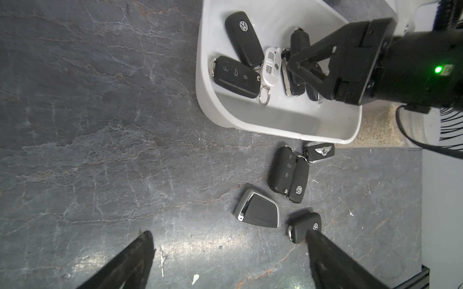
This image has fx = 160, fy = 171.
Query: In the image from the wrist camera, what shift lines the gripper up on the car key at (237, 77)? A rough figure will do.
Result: Right by 0.01 meters and up by 0.07 meters
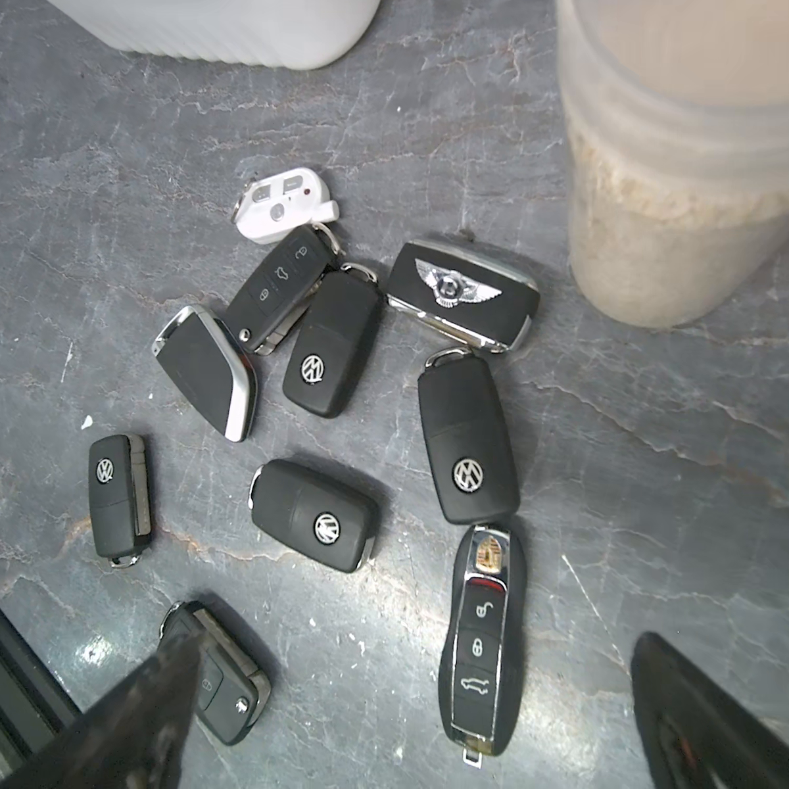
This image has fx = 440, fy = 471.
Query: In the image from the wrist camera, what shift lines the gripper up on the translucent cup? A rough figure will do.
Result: Right by 0.05 meters and up by 0.08 meters
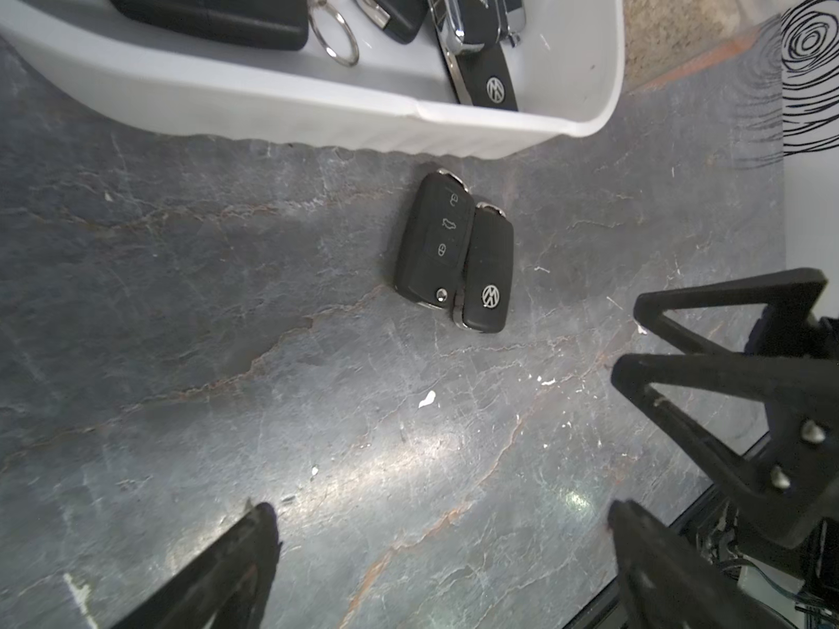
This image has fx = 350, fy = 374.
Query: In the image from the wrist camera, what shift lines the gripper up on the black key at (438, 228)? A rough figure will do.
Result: Left by 0.00 meters and up by 0.05 meters
